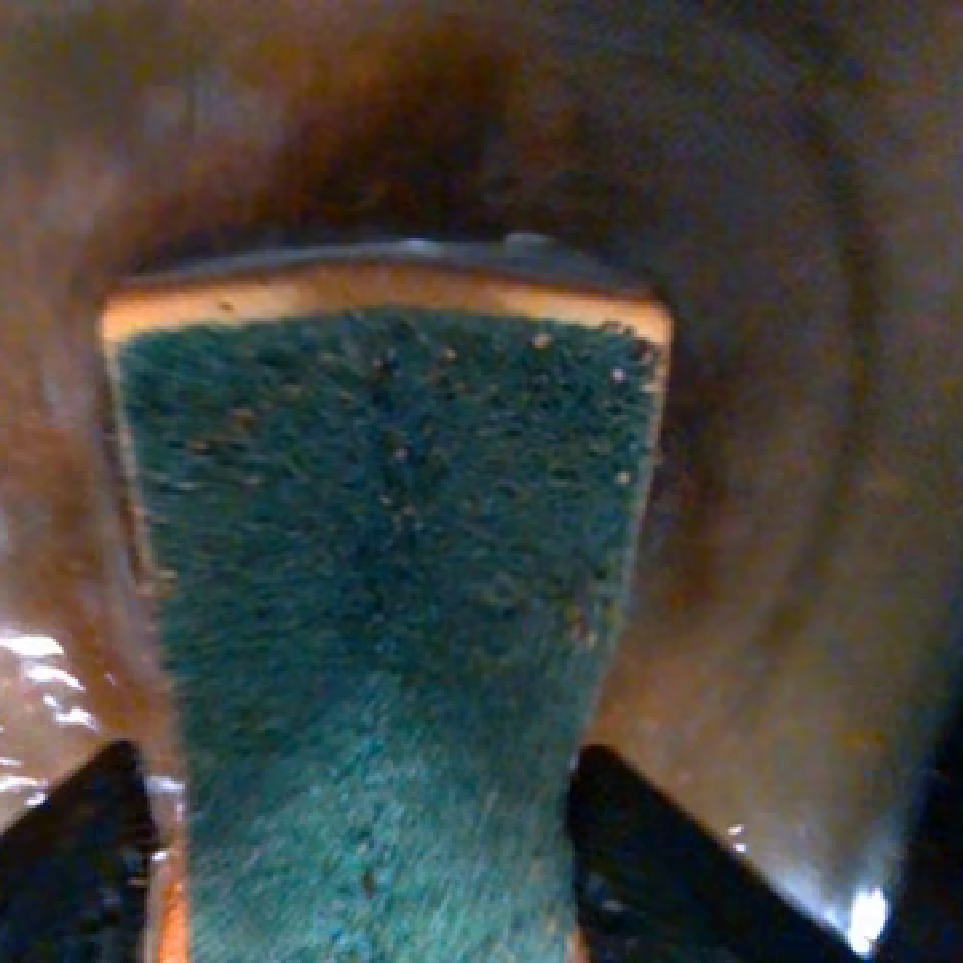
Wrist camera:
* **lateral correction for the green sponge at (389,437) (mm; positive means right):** +4
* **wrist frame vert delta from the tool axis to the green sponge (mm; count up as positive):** +43
